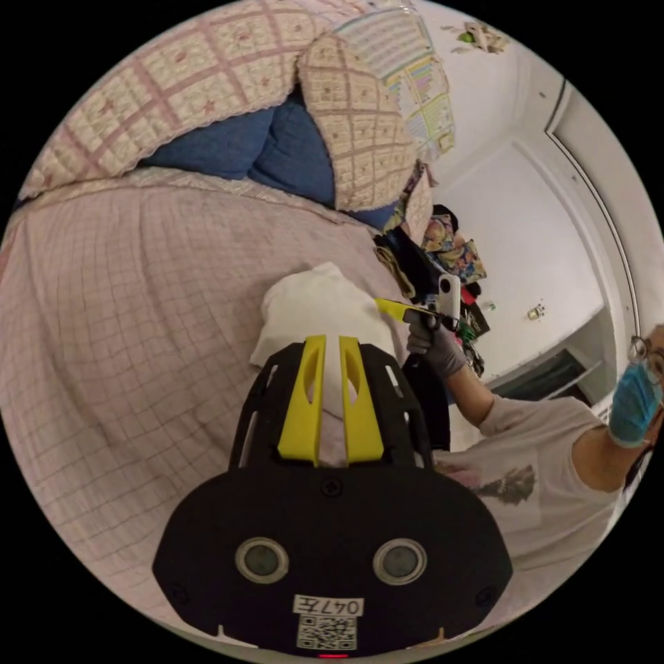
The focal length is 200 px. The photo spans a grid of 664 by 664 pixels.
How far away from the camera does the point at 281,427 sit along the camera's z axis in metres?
0.069

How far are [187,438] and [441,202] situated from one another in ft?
10.484

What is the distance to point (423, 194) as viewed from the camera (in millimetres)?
1266

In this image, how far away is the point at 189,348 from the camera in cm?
17.9

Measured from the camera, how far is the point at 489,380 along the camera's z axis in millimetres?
2616

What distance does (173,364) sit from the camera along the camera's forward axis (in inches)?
6.24

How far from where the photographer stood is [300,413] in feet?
0.246

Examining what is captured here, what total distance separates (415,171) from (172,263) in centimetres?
165.2

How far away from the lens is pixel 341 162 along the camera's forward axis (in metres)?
0.534

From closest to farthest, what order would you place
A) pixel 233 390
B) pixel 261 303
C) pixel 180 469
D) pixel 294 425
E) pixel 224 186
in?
pixel 294 425, pixel 180 469, pixel 233 390, pixel 261 303, pixel 224 186

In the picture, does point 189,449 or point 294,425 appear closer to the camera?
point 294,425

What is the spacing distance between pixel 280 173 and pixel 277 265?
0.411 metres

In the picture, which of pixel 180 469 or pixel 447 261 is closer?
pixel 180 469

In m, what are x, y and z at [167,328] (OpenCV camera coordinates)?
(-0.183, -0.010, 0.169)

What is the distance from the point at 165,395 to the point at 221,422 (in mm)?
63

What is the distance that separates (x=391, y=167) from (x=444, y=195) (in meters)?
2.049

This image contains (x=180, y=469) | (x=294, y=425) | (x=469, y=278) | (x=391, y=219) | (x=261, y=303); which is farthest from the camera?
(x=469, y=278)

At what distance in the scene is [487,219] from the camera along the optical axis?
72.75 inches

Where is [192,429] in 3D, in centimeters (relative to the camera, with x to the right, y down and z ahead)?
(-13.3, 8.7, 14.3)

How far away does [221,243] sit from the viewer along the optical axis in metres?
0.274

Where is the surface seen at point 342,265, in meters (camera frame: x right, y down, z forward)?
(0.028, -0.208, 0.544)

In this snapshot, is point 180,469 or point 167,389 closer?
point 180,469

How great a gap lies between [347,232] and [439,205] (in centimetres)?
235.5
